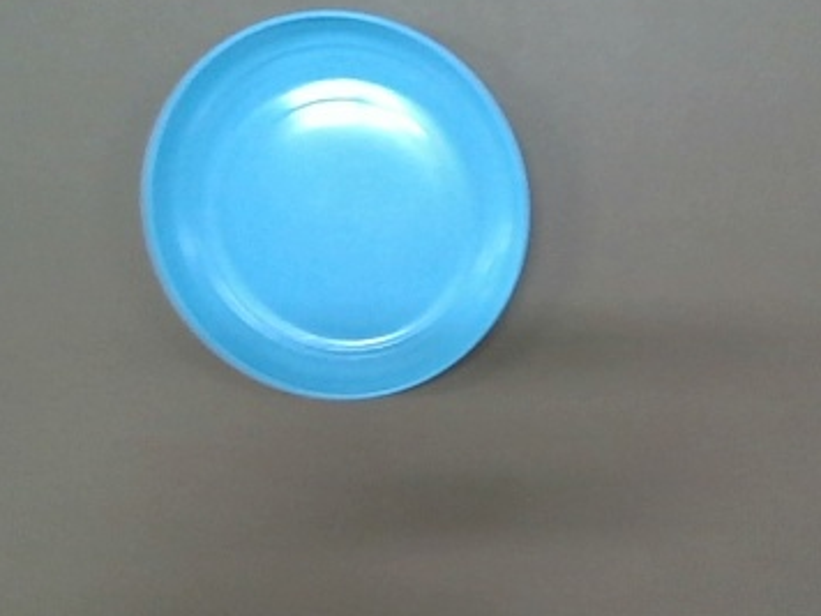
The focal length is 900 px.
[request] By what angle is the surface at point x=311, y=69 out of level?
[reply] approx. 14°
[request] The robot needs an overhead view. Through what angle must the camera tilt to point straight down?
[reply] approx. 11°
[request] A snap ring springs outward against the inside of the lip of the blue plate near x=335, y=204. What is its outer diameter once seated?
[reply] approx. 18.6cm
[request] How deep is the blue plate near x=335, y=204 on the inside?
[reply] approx. 2.1cm
